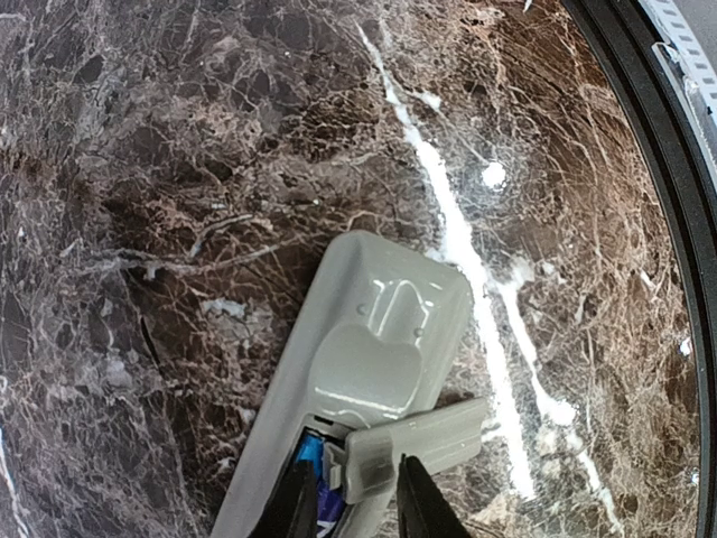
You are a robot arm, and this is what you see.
How far is the spot at pixel (108, 376) from where the picture was taken?
1. 17.4 cm 2. 12.0 cm 3. 25.2 cm

2

What's the depth of the spot at pixel (584, 319) in this frame?
1. 9.0 cm 2. 13.2 cm

2

distance camera the spot at pixel (91, 203)
1. 37.8 cm 2. 18.2 cm 3. 12.6 cm 4. 26.2 cm

3

From the camera's point of view, which is nearer: the spot at pixel (565, 20) or the spot at pixel (580, 478)?
1. the spot at pixel (580, 478) 2. the spot at pixel (565, 20)

1

How far is the spot at pixel (593, 416) from where the picture was taken?
1. 12.8 cm 2. 20.2 cm

1

Looking at this photo, what's the depth of the spot at pixel (77, 84)?
1. 19.6 cm 2. 8.8 cm 3. 13.2 cm 4. 5.9 cm

3

